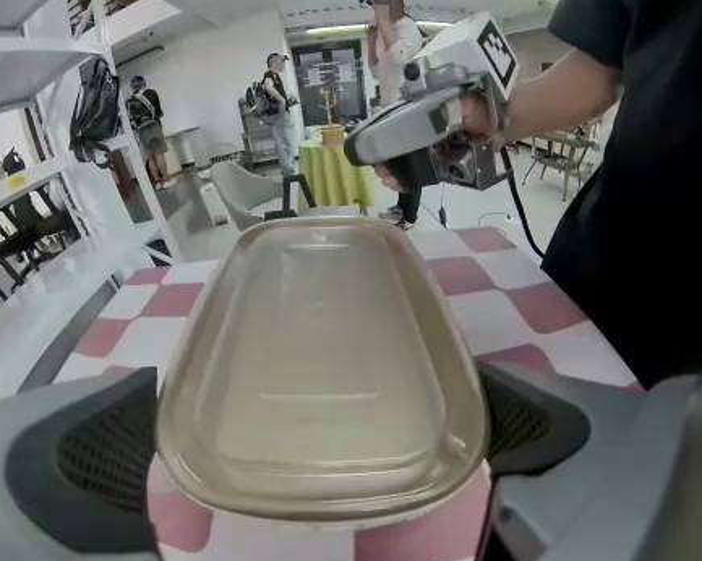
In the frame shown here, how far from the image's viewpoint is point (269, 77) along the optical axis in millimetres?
2459

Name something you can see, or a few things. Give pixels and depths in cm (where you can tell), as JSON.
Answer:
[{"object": "checked tabletop", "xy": [517, 304], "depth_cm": 24.6}, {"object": "clear lidded container", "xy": [315, 344]}]

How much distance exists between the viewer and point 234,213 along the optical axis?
91.5cm

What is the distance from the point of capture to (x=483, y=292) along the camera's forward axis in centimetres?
26.6

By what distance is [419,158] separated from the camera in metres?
0.23

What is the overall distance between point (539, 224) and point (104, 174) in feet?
11.30

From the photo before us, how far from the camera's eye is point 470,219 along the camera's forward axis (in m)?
2.10

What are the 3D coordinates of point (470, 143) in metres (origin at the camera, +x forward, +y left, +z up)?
(0.201, -0.117, 0.126)

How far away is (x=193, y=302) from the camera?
0.909ft

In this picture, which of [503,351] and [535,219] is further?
[535,219]

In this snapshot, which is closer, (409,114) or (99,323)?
(409,114)

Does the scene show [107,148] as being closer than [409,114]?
No

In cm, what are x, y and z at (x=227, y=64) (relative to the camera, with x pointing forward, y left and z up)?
(299.7, 212.7, 384.8)

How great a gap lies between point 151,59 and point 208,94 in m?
1.40

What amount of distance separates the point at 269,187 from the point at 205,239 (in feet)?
4.84

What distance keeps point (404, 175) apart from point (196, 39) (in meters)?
5.43

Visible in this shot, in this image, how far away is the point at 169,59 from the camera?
2587mm

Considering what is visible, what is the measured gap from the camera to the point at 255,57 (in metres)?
3.07
